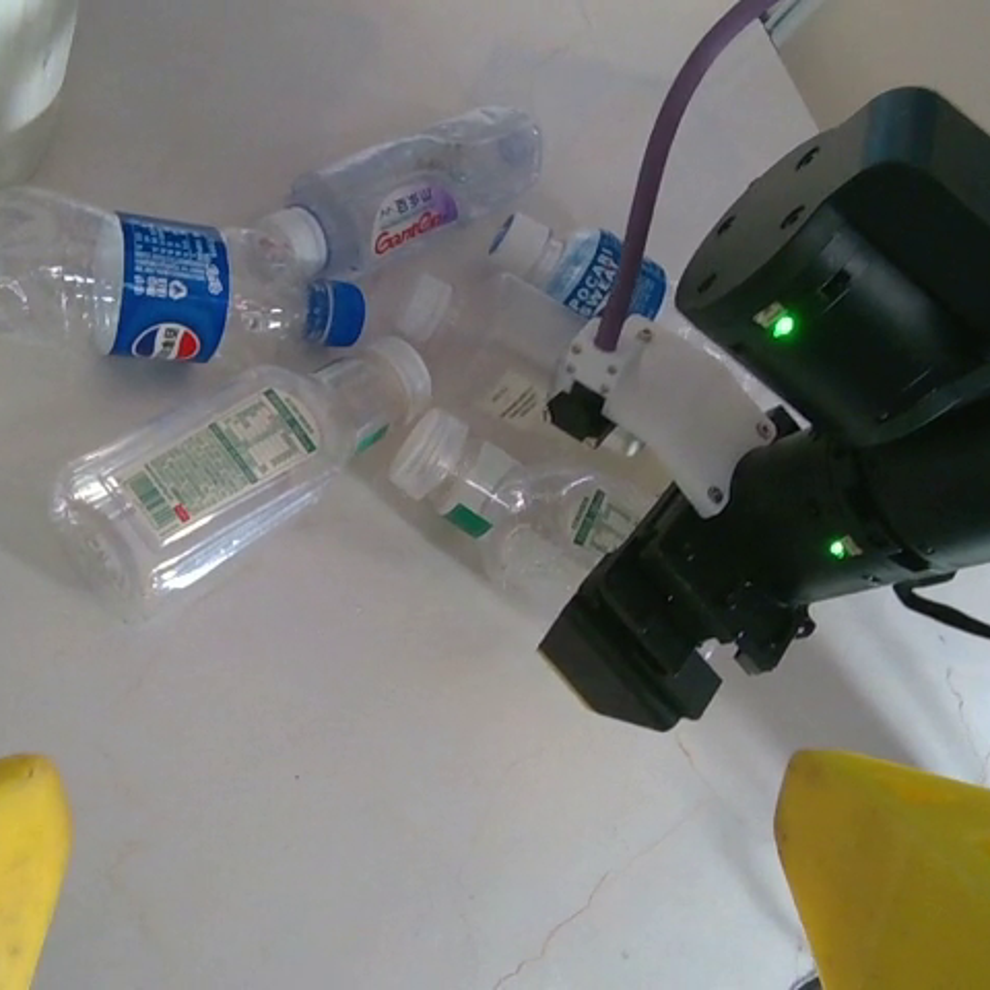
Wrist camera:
The answer for where the white-capped bottle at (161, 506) is vertically in the image relative to the blue label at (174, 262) is down.
Answer: to be horizontally centred in the photo, the white-capped bottle moves right.
Sideways direction for the blue label to reach alignment with the gripper, in image terms: right.
